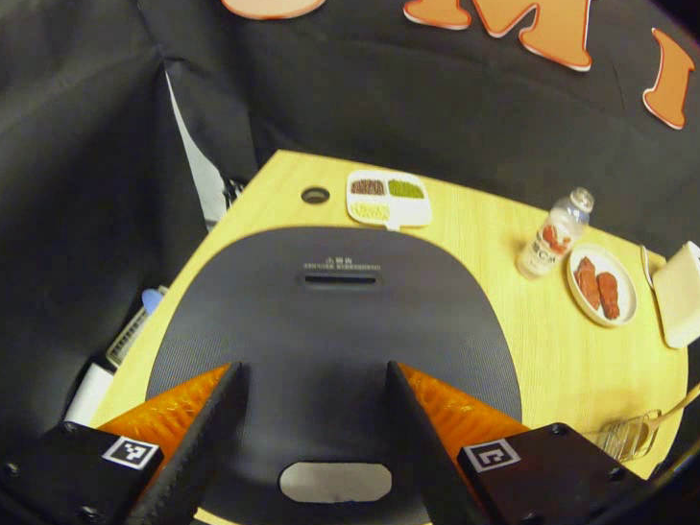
How distant is the spot at pixel <108, 298> from the spot at pixel <57, 302>? I need it in centimetres. Answer: 22.8 cm
What depth would a depth sensor at the camera report for the spot at pixel <543, 354>? I need it in centimetres. Answer: 38.3 cm
Looking at this photo, what's the depth of the spot at pixel <533, 95>? I need it in centimetres. Answer: 41.6 cm
